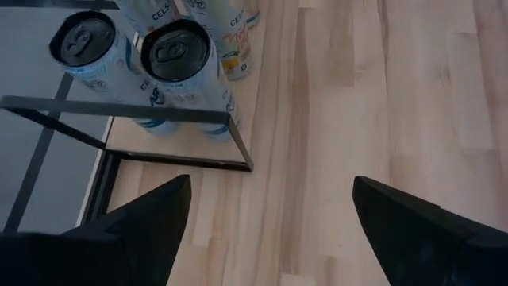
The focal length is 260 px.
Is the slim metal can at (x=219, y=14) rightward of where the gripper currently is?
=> no
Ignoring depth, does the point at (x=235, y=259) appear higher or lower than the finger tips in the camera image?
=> lower
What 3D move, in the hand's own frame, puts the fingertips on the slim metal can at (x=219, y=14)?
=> left by 4.6 cm, up by 9.0 cm, forward by 17.7 cm
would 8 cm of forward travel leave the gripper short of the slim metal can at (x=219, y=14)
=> yes
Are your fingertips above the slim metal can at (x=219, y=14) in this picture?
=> no
